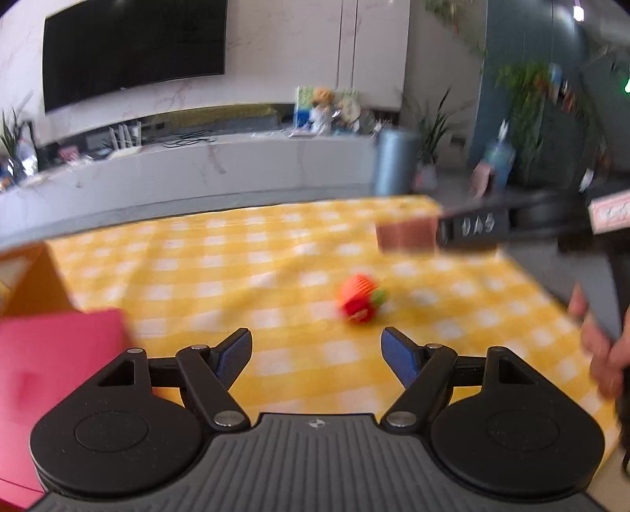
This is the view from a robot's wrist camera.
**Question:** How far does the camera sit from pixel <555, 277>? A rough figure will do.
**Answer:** 1025 millimeters

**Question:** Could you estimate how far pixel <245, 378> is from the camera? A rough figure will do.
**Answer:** 223 millimeters

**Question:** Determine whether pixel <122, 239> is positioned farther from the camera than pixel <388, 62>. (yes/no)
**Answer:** No

